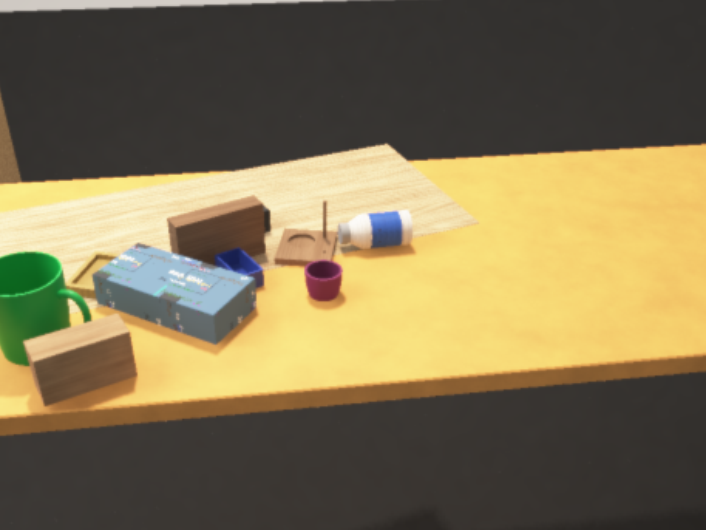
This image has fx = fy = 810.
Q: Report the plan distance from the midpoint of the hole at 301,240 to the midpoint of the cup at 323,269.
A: ~12 centimetres.
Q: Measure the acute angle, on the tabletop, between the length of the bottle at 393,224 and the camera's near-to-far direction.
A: ~76°.
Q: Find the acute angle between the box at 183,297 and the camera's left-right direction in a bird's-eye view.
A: ~27°.
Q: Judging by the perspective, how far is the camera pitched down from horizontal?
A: ~32°.
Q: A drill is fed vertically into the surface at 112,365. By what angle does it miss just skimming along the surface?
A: ~0°.
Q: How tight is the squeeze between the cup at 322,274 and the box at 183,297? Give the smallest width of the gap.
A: ~7 centimetres.
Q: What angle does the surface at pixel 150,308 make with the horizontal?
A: ~90°.
